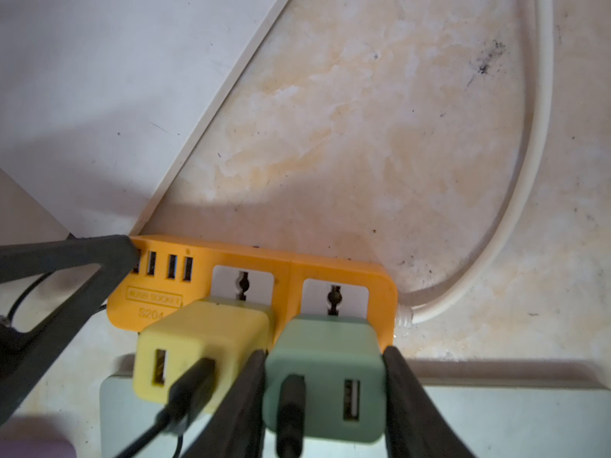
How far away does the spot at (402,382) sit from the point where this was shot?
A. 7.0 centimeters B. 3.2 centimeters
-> A
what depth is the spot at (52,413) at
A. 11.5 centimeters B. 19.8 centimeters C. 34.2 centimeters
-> B
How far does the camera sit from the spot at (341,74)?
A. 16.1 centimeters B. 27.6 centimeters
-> A
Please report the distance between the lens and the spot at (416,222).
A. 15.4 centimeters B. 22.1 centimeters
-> A
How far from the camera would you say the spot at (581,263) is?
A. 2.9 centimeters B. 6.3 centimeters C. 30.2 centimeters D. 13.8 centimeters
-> D
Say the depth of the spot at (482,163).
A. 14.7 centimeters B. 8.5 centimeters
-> A
